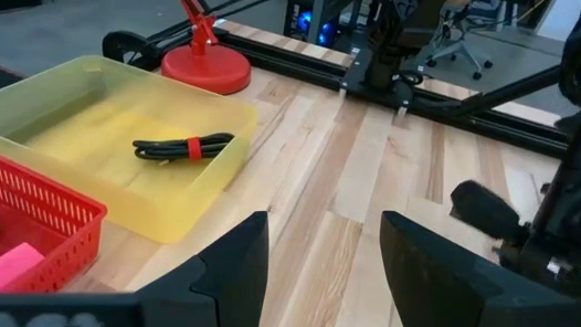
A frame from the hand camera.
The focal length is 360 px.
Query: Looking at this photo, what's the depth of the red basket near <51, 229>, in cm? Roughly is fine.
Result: about 33 cm
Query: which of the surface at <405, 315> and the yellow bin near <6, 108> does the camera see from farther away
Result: the yellow bin near <6, 108>
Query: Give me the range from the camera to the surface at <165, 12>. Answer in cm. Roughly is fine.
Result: about 315 cm
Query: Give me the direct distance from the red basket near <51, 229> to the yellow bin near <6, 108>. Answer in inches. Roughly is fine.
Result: about 6 in
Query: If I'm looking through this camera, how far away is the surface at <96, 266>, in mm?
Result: about 312 mm
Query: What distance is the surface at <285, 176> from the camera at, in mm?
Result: about 448 mm
